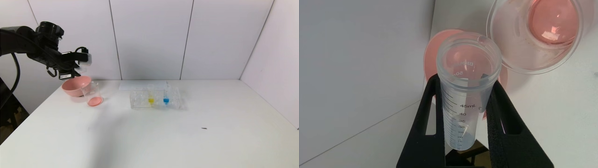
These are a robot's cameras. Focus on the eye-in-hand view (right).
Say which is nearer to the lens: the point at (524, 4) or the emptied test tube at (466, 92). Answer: the emptied test tube at (466, 92)
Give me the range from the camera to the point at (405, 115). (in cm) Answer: 46.9 cm
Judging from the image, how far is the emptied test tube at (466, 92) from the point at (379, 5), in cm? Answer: 24.0 cm
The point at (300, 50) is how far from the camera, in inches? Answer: 8.9 in
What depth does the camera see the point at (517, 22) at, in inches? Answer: 9.7 in
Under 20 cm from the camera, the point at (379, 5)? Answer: no
